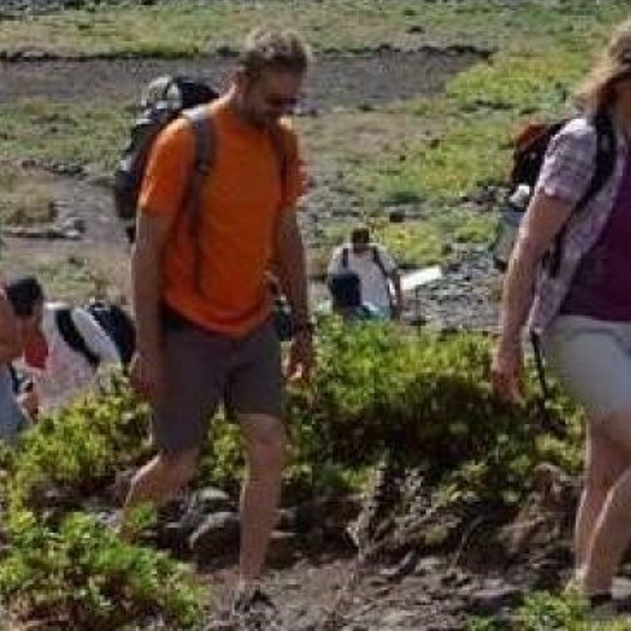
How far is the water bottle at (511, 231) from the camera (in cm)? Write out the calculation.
Endpoints: (521, 183), (495, 267)
True size ≈ 38.1 cm
Apparent size = √((521 - 495)² + (267 - 183)²) = 88 px
Focal length ≈ 2470 px
Distance = focal length · true size / apparent size = 2470 · 38.1 / 88 = 1069.4 cm
